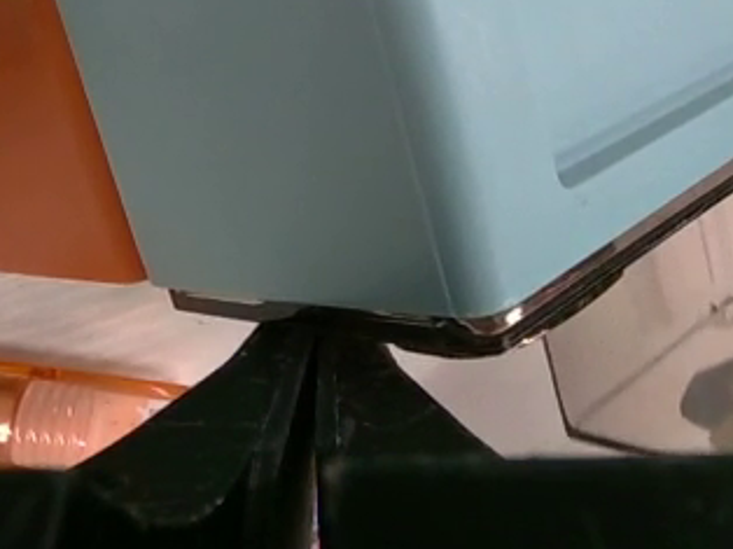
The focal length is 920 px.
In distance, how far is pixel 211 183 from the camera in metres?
0.116

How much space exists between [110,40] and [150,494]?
7.2cm

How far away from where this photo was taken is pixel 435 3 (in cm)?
8.3

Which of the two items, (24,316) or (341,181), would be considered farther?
(24,316)

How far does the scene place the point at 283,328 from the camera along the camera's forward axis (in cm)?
12.0

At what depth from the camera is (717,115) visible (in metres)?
0.118

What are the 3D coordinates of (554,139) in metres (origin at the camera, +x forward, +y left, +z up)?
(0.098, -0.020, 0.015)

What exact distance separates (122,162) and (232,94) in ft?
0.110

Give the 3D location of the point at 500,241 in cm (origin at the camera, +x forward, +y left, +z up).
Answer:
(9.0, -1.3, 0.3)

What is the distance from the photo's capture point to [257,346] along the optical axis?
0.114 meters

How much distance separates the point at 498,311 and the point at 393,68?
0.026 metres

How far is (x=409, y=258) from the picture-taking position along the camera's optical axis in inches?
3.69

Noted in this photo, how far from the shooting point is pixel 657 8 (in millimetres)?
112

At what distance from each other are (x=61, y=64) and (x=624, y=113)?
3.21 inches

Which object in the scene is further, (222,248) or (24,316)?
(24,316)

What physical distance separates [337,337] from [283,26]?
41 mm

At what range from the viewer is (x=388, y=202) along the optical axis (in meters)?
0.093

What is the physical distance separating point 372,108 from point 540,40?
2.1cm

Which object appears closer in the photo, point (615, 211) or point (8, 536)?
point (8, 536)

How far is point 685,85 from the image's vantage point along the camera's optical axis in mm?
116

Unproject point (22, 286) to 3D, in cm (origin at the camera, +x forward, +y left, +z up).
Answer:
(20.8, 7.9, -0.3)

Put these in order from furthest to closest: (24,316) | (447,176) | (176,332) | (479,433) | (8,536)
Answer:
(479,433), (176,332), (24,316), (447,176), (8,536)

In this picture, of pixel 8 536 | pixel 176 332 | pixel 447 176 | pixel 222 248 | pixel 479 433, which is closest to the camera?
pixel 8 536
